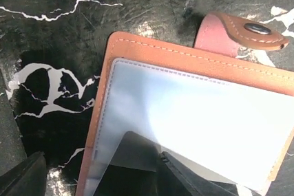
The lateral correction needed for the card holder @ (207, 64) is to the right.
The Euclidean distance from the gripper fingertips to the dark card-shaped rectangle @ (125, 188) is 2 cm.
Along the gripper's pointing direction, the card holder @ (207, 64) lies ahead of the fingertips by 3 cm.
